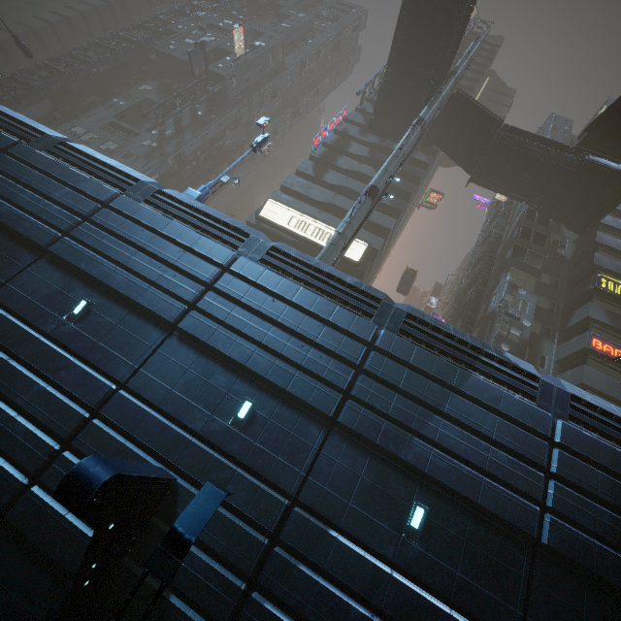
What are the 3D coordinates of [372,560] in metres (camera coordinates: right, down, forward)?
(1.50, 6.08, 7.56)

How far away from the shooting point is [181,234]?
12141 mm

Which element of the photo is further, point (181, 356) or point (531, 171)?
point (531, 171)

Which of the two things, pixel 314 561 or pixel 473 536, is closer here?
pixel 314 561

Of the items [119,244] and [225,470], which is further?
[119,244]

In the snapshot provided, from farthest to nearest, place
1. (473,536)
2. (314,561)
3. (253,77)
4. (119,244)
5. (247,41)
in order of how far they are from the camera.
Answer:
(247,41) → (253,77) → (119,244) → (473,536) → (314,561)

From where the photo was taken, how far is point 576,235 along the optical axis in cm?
3167

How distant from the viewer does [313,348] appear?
33.5 feet

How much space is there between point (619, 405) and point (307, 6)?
81695mm

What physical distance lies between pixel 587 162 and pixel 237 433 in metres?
33.9

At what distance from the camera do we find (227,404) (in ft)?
30.5

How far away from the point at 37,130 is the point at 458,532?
2397 centimetres

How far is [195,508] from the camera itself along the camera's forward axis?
4160 millimetres

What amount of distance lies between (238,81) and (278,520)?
51878mm

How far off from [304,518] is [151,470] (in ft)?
12.8

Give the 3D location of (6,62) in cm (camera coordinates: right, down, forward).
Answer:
(-4675, -3810, 4772)

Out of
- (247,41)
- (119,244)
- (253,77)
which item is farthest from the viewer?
(247,41)

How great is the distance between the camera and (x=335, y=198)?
101 feet

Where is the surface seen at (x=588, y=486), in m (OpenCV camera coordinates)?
(7.83, 4.96, 8.74)

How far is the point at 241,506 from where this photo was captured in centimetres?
788

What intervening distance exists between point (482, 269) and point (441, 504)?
25.7 meters

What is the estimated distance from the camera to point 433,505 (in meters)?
8.41

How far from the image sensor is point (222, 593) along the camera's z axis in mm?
7039
